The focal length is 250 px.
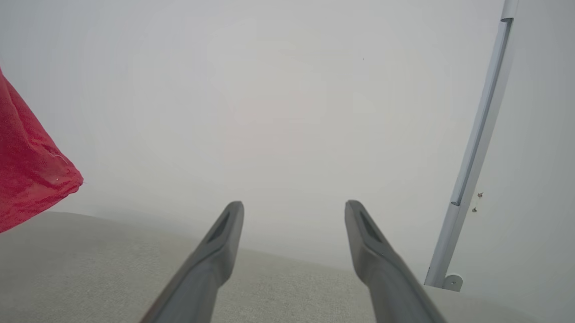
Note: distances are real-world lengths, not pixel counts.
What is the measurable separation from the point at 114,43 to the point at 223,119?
1.088ft

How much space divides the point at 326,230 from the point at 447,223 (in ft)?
0.871

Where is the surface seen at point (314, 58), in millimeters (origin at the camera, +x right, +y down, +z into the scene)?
(56, -213, 513)

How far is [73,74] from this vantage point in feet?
2.057

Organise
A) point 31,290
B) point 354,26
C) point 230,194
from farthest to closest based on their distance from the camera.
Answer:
point 230,194, point 354,26, point 31,290

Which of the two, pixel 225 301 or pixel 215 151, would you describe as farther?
pixel 215 151

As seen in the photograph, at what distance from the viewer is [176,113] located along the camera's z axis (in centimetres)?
60.2

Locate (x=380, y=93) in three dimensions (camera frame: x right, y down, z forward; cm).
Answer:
(18.8, -13.8, 50.3)

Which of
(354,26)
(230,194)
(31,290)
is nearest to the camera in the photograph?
(31,290)

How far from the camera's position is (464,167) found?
1.649 ft

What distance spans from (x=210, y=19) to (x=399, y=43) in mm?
397

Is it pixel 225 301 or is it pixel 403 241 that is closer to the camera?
pixel 225 301

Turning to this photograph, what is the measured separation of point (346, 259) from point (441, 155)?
31.9 centimetres

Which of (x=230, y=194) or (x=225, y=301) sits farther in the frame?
(x=230, y=194)

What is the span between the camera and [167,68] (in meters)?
0.581

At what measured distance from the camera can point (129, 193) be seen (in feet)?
2.242

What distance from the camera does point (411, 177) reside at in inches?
20.76

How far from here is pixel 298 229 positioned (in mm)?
607

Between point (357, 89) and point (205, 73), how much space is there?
1.115 ft

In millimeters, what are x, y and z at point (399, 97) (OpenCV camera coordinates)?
(225, -128, 498)

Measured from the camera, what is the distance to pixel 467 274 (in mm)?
555

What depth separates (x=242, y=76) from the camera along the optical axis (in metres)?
0.551

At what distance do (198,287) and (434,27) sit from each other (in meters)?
0.570
